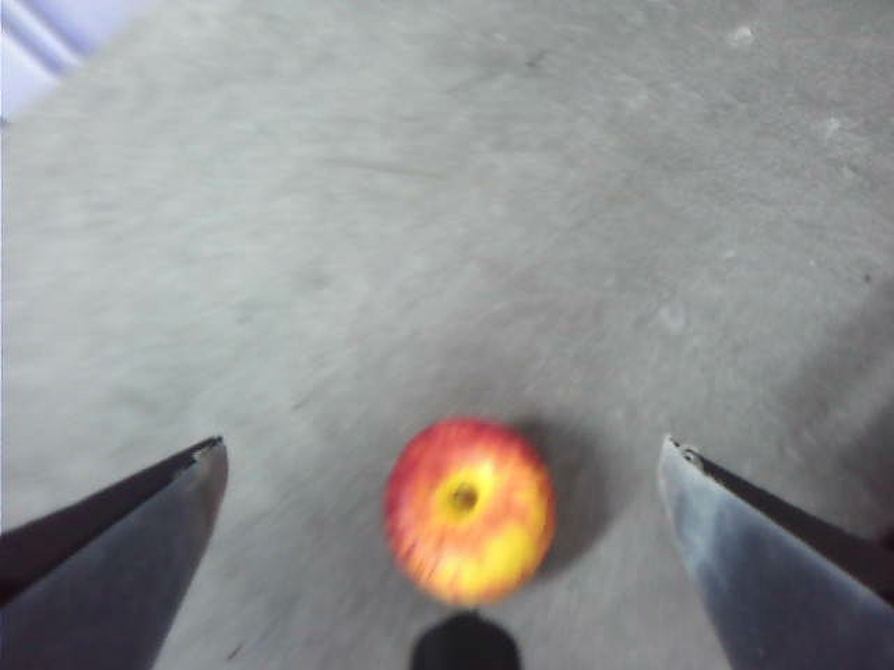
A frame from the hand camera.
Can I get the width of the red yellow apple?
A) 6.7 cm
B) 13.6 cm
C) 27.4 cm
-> A
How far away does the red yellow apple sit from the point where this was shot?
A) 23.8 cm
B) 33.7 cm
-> A
